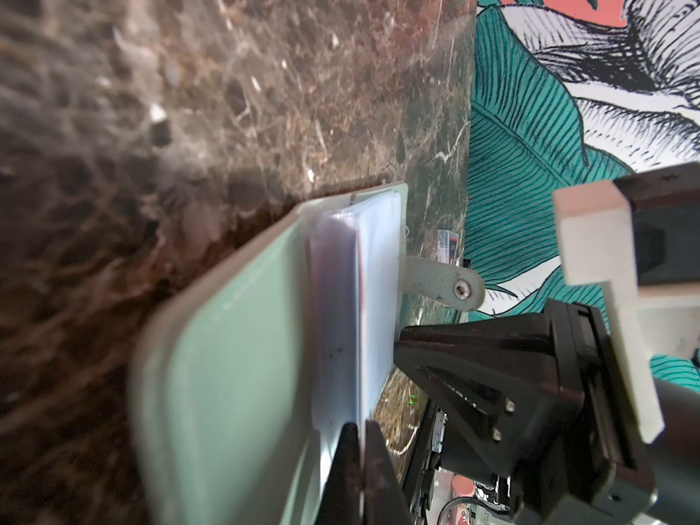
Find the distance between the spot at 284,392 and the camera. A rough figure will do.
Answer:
9 cm
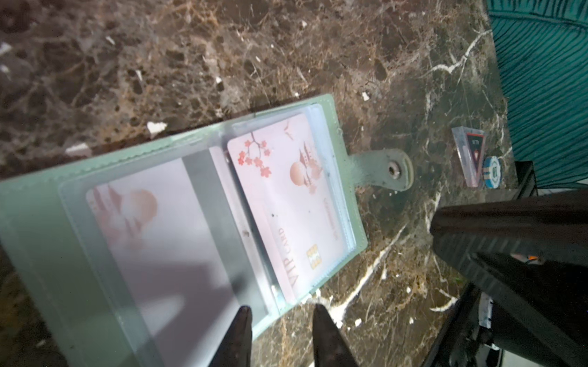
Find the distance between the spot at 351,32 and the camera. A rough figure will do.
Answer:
18 cm
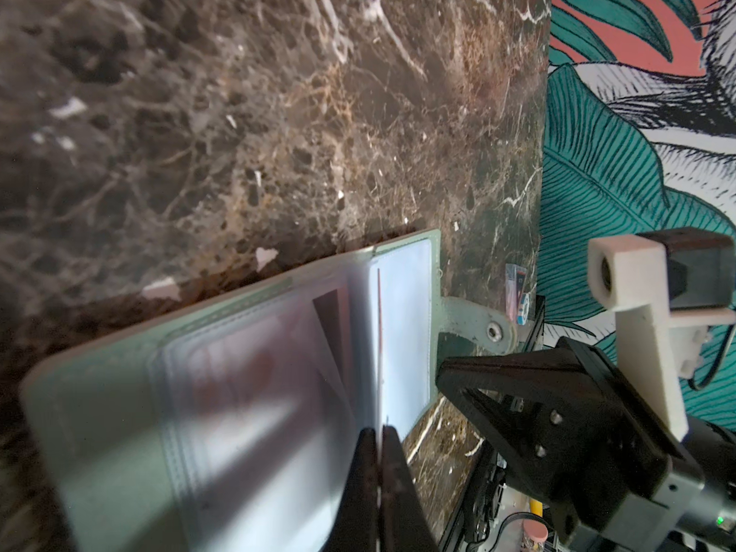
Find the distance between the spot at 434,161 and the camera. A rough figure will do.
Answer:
18 cm
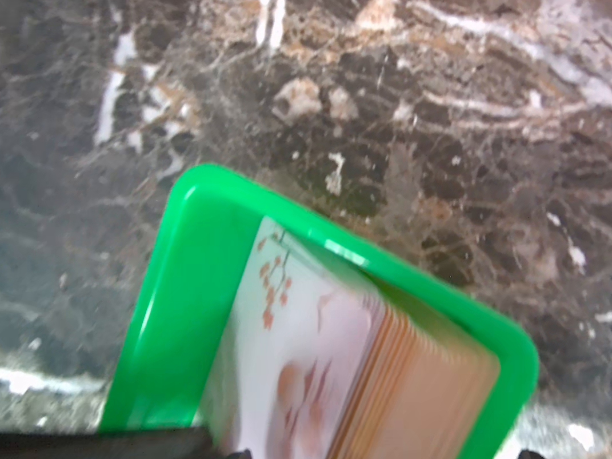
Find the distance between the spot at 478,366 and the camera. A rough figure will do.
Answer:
8 cm
